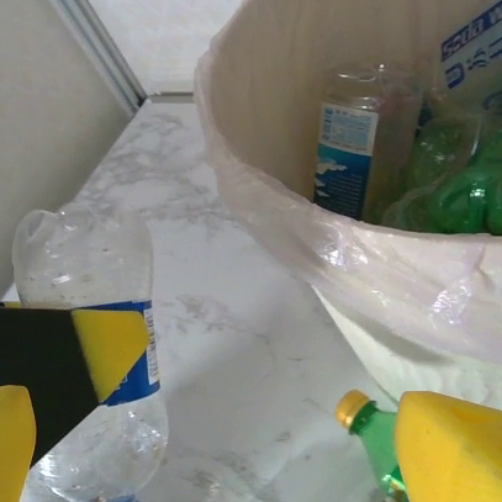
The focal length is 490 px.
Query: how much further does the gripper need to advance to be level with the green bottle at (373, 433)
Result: Roughly 19.3 cm.
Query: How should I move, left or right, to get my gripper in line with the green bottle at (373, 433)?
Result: Right.
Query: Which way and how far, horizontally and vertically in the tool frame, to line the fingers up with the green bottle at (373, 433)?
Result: Right by 11.7 cm, down by 21.7 cm.
